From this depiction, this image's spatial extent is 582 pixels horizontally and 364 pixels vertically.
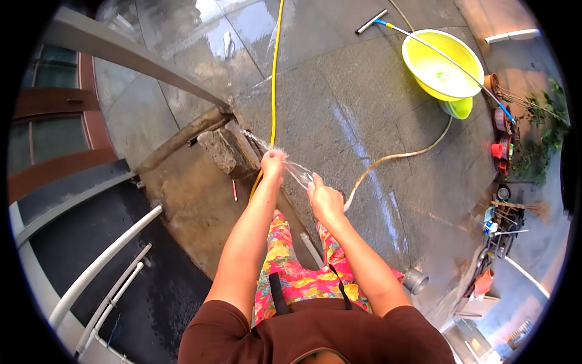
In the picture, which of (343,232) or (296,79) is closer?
(343,232)

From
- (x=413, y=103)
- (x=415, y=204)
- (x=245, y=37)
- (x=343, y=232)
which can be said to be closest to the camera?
(x=343, y=232)

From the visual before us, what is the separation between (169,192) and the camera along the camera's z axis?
104.7 centimetres

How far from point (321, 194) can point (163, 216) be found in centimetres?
118.1

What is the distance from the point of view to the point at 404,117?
1.132 m

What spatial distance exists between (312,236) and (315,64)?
1.107 meters

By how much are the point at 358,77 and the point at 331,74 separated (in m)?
0.185

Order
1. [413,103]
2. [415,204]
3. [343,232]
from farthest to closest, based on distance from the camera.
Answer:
[415,204] → [413,103] → [343,232]

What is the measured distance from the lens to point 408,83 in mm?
1078

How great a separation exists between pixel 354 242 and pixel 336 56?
109.3 centimetres

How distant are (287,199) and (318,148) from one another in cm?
36.5

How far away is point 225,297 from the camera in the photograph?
23.8 centimetres

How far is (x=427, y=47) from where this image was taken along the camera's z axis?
2.814 feet

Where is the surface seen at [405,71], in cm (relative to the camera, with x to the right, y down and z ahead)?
(85.7, -76.2, 105.7)

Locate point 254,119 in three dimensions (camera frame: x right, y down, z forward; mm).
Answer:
(-211, -296, 1015)

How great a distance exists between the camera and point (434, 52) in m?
0.861

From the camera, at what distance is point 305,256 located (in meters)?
1.277

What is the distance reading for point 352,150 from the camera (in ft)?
3.739

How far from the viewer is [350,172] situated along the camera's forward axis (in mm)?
1162

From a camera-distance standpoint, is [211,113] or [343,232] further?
[211,113]

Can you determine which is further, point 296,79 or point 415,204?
point 415,204

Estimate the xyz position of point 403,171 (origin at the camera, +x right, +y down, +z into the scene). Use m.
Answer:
(0.843, -0.007, 1.221)

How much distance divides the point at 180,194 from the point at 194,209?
137mm
